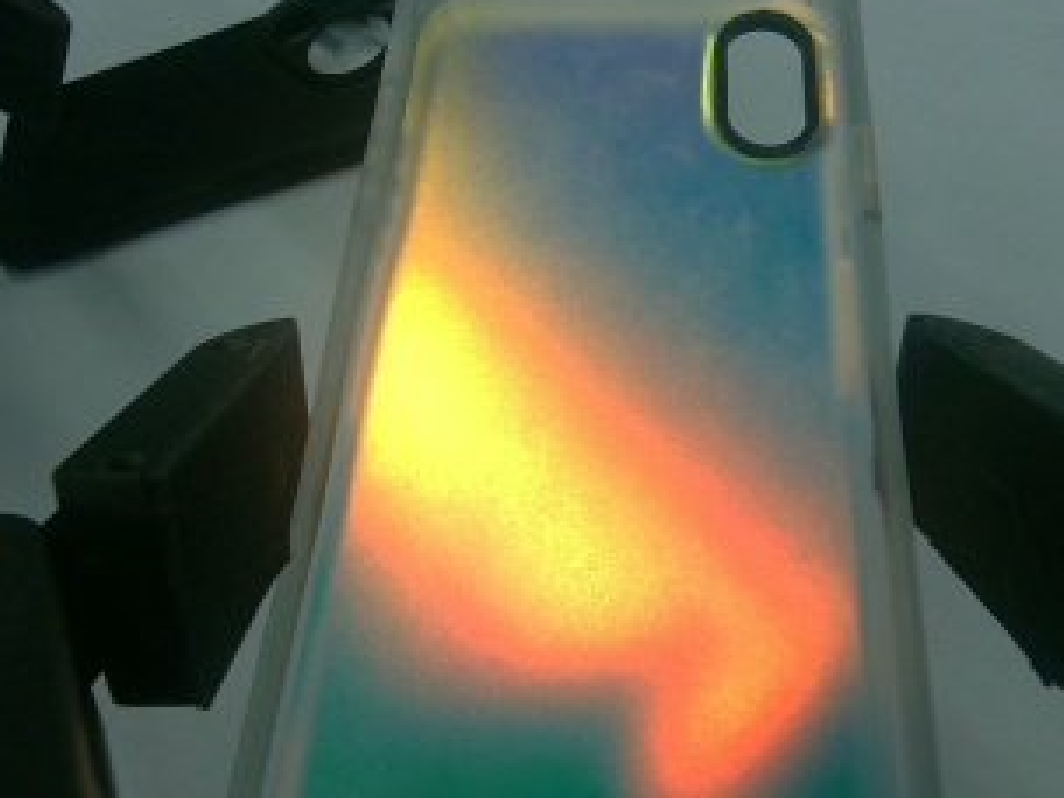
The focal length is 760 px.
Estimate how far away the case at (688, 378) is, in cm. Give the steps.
Physical size ≈ 6.9 cm
Endpoints: (320, 378), (894, 378)
Apparent size = 894 − 320 = 574 px
Distance from the camera = focal length × physical size ÷ apparent size = 760 × 6.9 ÷ 574 = 9.1 cm
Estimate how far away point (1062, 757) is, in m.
0.132
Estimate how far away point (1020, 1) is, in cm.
21.4
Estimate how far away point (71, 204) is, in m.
0.244
